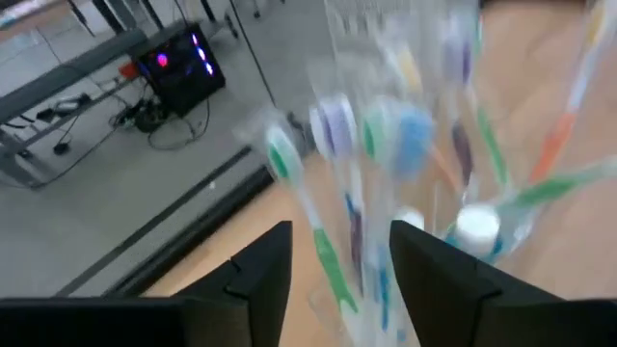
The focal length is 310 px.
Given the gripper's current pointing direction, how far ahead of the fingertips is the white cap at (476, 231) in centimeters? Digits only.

5.7

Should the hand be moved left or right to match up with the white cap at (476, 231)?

right

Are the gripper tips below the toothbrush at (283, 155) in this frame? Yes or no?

yes

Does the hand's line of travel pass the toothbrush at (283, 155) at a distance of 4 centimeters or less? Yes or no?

yes

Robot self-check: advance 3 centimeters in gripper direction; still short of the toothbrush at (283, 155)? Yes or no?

yes

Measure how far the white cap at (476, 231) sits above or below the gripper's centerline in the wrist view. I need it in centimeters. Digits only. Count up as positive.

-3.3

